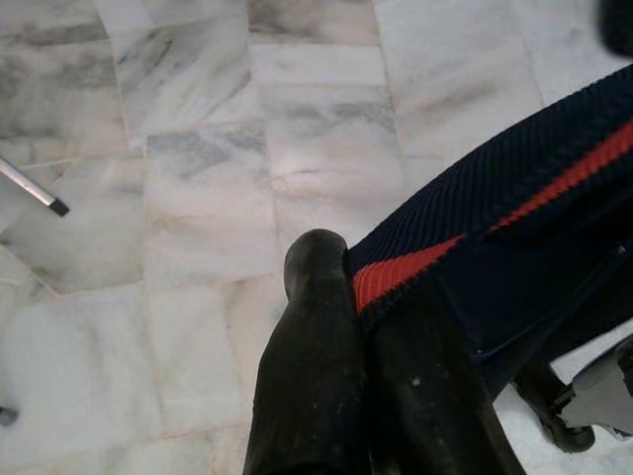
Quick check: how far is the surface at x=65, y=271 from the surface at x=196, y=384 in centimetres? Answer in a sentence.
As the crow flies, the surface at x=65, y=271 to the surface at x=196, y=384 is 35.5 centimetres.
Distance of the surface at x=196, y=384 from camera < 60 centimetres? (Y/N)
N
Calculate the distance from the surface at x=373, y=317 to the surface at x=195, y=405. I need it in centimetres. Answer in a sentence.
In the real scene, the surface at x=373, y=317 and the surface at x=195, y=405 are separated by 74.1 centimetres, point to point.
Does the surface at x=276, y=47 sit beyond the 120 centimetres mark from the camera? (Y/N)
N
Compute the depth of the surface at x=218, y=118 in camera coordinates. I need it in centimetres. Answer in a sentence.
Looking through the camera, the surface at x=218, y=118 is about 87.7 centimetres away.
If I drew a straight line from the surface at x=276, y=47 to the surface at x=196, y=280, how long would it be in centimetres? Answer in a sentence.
Going straight from the surface at x=276, y=47 to the surface at x=196, y=280 covers 57.1 centimetres.
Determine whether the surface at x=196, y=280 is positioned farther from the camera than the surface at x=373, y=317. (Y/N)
Y
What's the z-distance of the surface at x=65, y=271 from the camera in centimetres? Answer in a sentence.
From where the picture was taken, the surface at x=65, y=271 is about 79.0 centimetres away.
